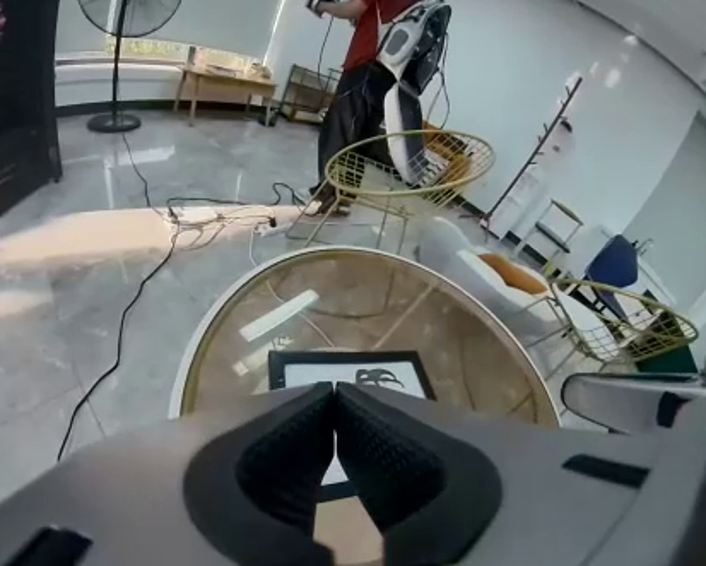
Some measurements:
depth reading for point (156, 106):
5.4 feet
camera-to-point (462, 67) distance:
7.1 feet
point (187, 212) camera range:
3.1 feet
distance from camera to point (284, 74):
8.1 feet
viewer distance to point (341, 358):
1.0 feet
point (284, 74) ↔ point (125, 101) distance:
6.1 feet
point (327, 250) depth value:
1.5 feet
